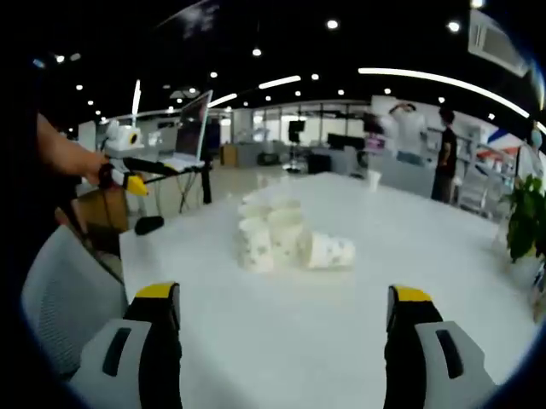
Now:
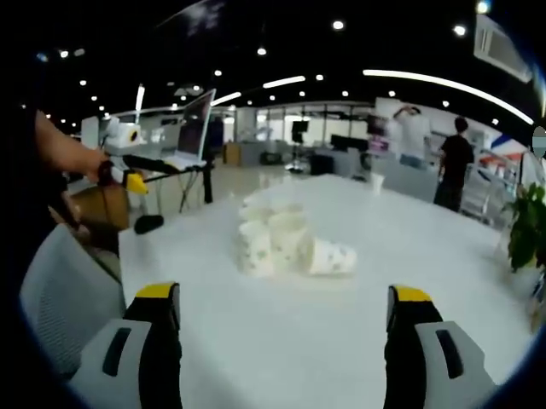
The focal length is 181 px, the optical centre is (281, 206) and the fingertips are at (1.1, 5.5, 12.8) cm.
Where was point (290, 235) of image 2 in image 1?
[289, 230]
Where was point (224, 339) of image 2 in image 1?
[226, 335]
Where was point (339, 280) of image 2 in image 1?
[338, 273]
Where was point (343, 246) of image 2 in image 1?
[341, 239]
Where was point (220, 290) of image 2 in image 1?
[221, 286]
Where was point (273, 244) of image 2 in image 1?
[272, 240]
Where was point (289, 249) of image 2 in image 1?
[288, 244]
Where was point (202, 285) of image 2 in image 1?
[202, 283]
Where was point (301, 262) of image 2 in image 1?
[300, 257]
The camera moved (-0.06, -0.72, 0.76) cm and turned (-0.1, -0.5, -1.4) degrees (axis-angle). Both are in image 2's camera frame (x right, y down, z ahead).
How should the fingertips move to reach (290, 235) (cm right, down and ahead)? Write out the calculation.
Same point in image 1: (289, 230)
Lens distortion: small
Corrected for the turn = (289, 230) rotated by (0.1, 0.5, 1.4) degrees = (290, 230)
Disparity in y = 230 − 235 = -5 px, too small to triangulate
Estimated depth ≈ 30.8 cm
Right of the camera = (x − centre x) × depth ÷ focal length = (290 − 281) × 30.8 ÷ 181 = 1.5 cm
Down from the camera = (y − centre y) × depth ÷ focal length = (235 − 206) × 30.8 ÷ 181 = 4.9 cm
Offset = (right, down, depth) − fingertips = (1.5, 4.9, 30.8) − (1.1, 5.5, 12.8) = (0.4, -0.6, 18.0) cm
Would the fingertips close on that exact spot? no
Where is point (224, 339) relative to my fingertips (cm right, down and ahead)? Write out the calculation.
Same point in image 1: (226, 335)
Lens distortion: too large to triangulate
Estimated depth ≈ 18.4 cm
Right of the camera ≈ -7.6 cm
Down from the camera ≈ 17.7 cm
Offset = (right, down, depth) − fingertips = (-7.6, 17.7, 18.4) − (1.1, 5.5, 12.8) = (-8.7, 12.2, 5.6) cm
Would the fingertips close on that exact spot? no
